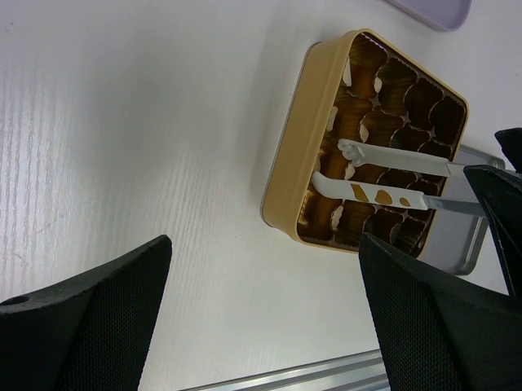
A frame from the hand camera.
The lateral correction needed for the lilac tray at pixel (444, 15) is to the right.
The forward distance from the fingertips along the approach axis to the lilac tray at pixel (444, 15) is 309 mm.
